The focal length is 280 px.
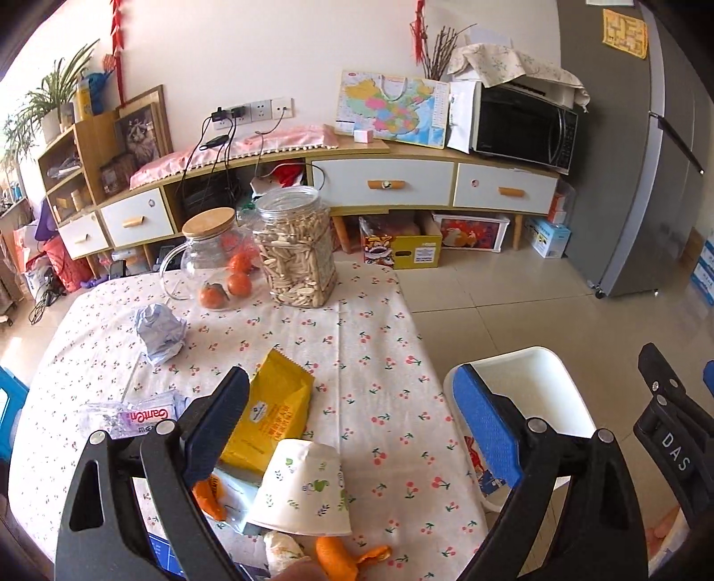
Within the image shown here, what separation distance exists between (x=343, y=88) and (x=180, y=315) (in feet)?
3.182

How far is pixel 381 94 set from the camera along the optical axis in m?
0.828

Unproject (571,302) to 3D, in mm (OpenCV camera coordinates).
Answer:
(859, 26, 822)

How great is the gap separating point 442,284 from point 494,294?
0.194m

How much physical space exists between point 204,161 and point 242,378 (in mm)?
947

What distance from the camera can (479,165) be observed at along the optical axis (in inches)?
31.50

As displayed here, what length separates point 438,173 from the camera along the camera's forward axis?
2.721ft

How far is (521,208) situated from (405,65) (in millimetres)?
728

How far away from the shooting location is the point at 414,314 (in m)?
0.812

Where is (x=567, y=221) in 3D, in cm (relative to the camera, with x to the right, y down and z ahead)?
(101.1, -34.7, 95.7)

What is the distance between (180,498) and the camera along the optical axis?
4.2cm

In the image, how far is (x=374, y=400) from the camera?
28.2 centimetres

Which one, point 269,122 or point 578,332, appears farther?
point 269,122

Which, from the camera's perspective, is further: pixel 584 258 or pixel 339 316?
pixel 584 258

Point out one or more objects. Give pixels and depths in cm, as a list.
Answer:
- tipped paper cup [304, 487]: 16.7 cm
- crumpled paper ball [160, 330]: 29.7 cm
- yellow packet [271, 410]: 25.5 cm
- flattened plastic bottle [130, 415]: 19.3 cm

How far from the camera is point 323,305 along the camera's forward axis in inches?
15.45

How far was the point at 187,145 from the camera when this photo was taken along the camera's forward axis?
3.000ft

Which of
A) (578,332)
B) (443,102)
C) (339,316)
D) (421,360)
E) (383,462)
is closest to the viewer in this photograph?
(383,462)
